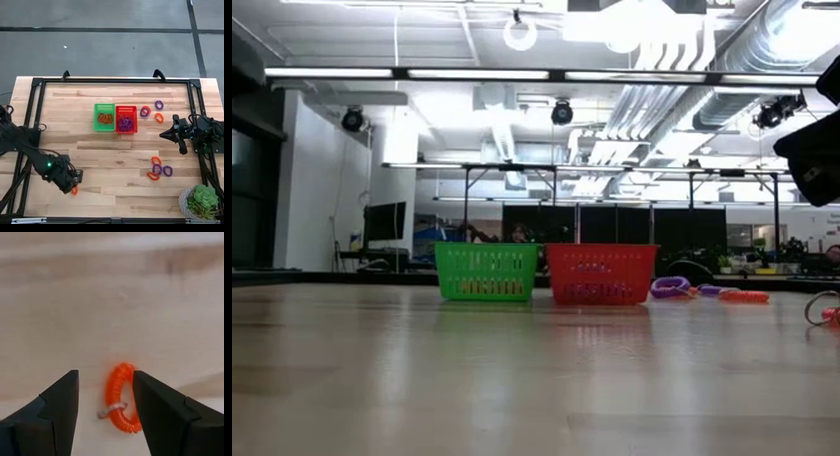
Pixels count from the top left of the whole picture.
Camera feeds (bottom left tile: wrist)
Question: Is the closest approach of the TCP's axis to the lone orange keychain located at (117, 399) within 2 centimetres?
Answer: no

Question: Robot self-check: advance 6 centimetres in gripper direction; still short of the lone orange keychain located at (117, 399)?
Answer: no

